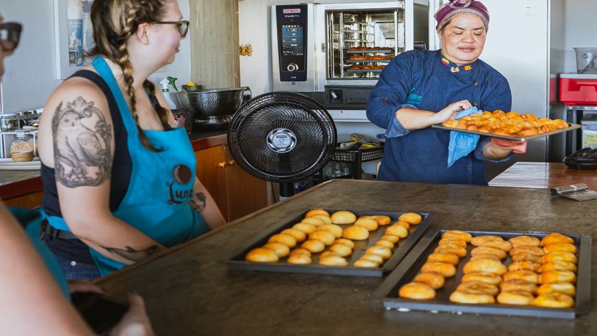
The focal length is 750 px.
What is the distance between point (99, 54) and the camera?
2.13 m

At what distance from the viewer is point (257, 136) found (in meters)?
3.25

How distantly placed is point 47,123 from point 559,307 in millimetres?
1322

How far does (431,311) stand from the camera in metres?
1.49

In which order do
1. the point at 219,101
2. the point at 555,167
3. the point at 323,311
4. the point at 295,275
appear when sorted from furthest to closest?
the point at 219,101 > the point at 555,167 > the point at 295,275 > the point at 323,311

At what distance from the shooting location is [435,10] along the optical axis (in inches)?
241

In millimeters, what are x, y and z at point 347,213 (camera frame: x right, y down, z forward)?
(150, 139, 2324)

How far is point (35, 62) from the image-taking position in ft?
13.1

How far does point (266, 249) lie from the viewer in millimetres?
1895

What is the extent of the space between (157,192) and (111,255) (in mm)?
246

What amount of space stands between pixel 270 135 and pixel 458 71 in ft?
3.00

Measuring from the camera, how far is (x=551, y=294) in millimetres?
1543

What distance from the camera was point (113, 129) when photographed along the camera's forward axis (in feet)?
6.57

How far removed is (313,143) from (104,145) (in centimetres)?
144

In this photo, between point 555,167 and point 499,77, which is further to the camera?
point 555,167

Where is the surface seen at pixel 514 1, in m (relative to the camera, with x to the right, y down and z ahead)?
(1.77, -1.36, 6.14)

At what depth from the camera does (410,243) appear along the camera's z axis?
2.01 m

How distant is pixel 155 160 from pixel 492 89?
184 cm

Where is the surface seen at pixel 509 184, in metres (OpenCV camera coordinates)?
(0.98, 0.07, 3.49)

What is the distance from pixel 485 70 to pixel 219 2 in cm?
288

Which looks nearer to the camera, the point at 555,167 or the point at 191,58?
the point at 555,167

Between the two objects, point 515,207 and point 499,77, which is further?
point 499,77

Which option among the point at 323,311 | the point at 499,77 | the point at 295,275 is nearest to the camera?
the point at 323,311
